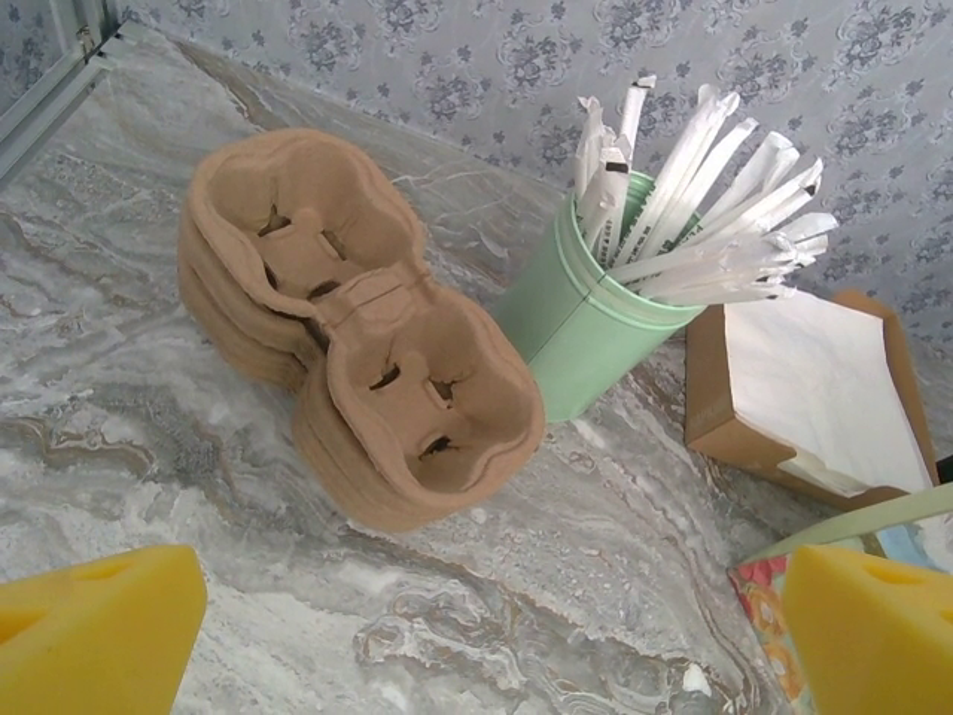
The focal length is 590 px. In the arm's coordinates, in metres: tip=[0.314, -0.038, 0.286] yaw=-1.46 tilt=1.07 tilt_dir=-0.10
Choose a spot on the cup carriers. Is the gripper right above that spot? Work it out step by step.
Cup carriers: at (343, 313)
Going straight down, the gripper lands at: (309, 690)
Gap right in the picture ≈ -0.022 m, after correcting for the viewing angle (in raw pixels, the point is right of the landing spot)
Gap up in the picture ≈ 0.152 m
Picture right, in the arm's axes = (cos(yaw), sin(yaw)) = (cos(-1.46), sin(-1.46)) = (0.111, -0.994)
Picture up, in the arm's axes = (-sin(yaw), cos(yaw)) = (0.994, 0.111)
Move = gap right · picture right + gap up · picture up = -0.022 · (0.111, -0.994) + 0.152 · (0.994, 0.111) = (0.149, 0.039) m
Goal = tip + move = (0.314, -0.038) + (0.149, 0.039) = (0.463, 0.001) m
Distance to move = √(0.149² + 0.039²) = 0.154 m
Lined up (within 0.02 m)? 0.154 ≥ 0.02, so no
